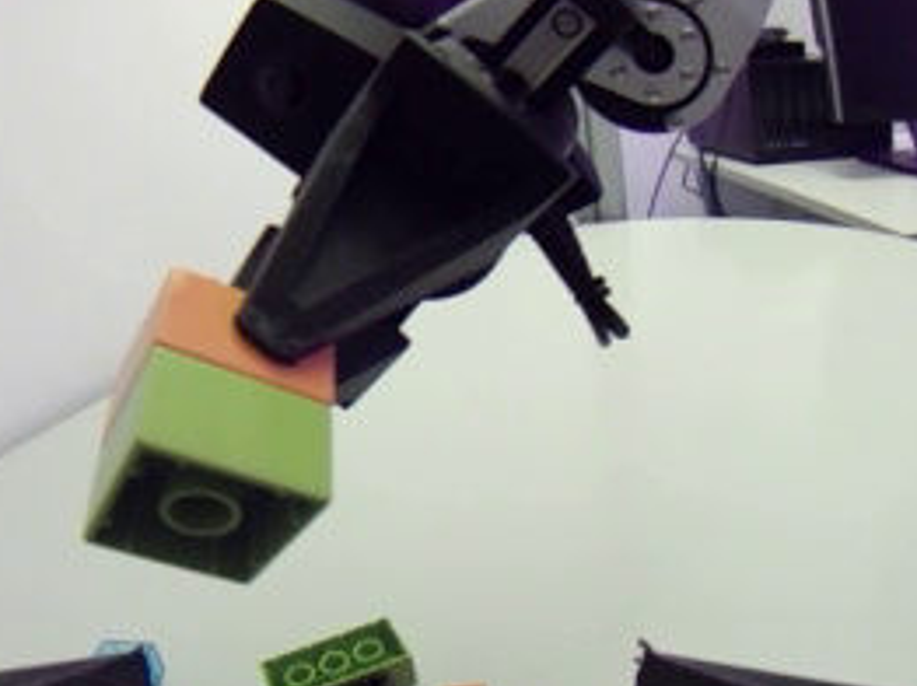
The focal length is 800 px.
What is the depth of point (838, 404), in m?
0.491
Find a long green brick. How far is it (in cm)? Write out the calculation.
Position in the image: (365, 652)
Endpoints: (263, 673), (409, 653)
Size in the image = sqrt((409 - 263)^2 + (673 - 653)^2) = 147 px
Real size: about 6.6 cm
Depth = focal length * real size / size in the image = 800 * 6.6 / 147 = 35.9 cm
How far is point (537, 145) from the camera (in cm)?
15.8
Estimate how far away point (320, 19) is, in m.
0.192
